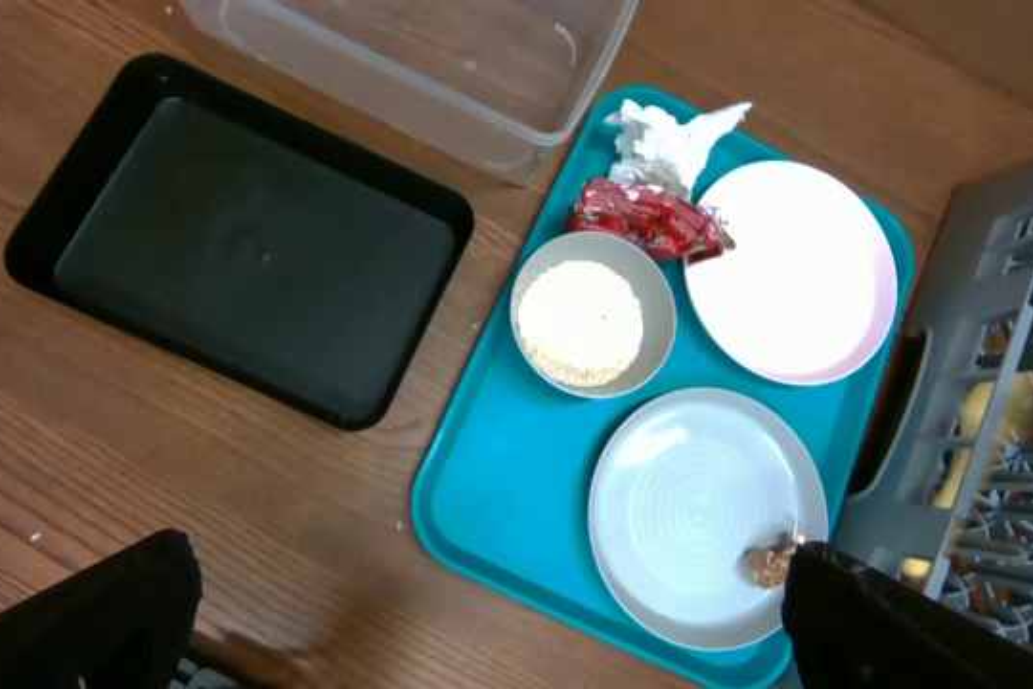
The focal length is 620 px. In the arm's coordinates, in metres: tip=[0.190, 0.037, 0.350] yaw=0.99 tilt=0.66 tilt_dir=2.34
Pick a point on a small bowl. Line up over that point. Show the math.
Small bowl: at (595, 247)
Spot straight below the gripper: (406, 485)
Gap right in the image ≈ 0.132 m
Gap up in the image ≈ 0.173 m
Image right, in the arm's axes = (cos(yaw), sin(yaw)) = (cos(0.99), sin(0.99)) = (0.549, 0.836)
Image up, in the arm's axes = (-sin(yaw), cos(yaw)) = (-0.836, 0.549)
Move = gap right · image right + gap up · image up = 0.132 · (0.549, 0.836) + 0.173 · (-0.836, 0.549) = (-0.072, 0.205) m
Goal = tip + move = (0.190, 0.037) + (-0.072, 0.205) = (0.118, 0.242) m
Length of the move = √((-0.072)² + 0.205²) = 0.217 m
Already lined up (within 0.02 m)? 0.217 ≥ 0.02, so no
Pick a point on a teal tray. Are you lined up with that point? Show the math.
Teal tray: at (505, 471)
Spot straight below the gripper: (406, 485)
Gap right in the image ≈ 0.071 m
Gap up in the image ≈ 0.010 m
Image right, in the arm's axes = (cos(yaw), sin(yaw)) = (cos(0.99), sin(0.99)) = (0.549, 0.836)
Image up, in the arm's axes = (-sin(yaw), cos(yaw)) = (-0.836, 0.549)
Move = gap right · image right + gap up · image up = 0.071 · (0.549, 0.836) + 0.010 · (-0.836, 0.549) = (0.031, 0.065) m
Goal = tip + move = (0.190, 0.037) + (0.031, 0.065) = (0.221, 0.102) m
Length of the move = √(0.031² + 0.065²) = 0.072 m
Lined up (within 0.02 m)? 0.072 ≥ 0.02, so no
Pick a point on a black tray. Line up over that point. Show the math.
Black tray: at (220, 228)
Spot straight below the gripper: (406, 485)
Gap right in the image ≈ -0.142 m
Gap up in the image ≈ 0.184 m
Image right, in the arm's axes = (cos(yaw), sin(yaw)) = (cos(0.99), sin(0.99)) = (0.549, 0.836)
Image up, in the arm's axes = (-sin(yaw), cos(yaw)) = (-0.836, 0.549)
Move = gap right · image right + gap up · image up = -0.142 · (0.549, 0.836) + 0.184 · (-0.836, 0.549) = (-0.232, -0.018) m
Goal = tip + move = (0.190, 0.037) + (-0.232, -0.018) = (-0.042, 0.019) m
Length of the move = √((-0.232)² + (-0.018)²) = 0.233 m
Already lined up (within 0.02 m)? 0.233 ≥ 0.02, so no
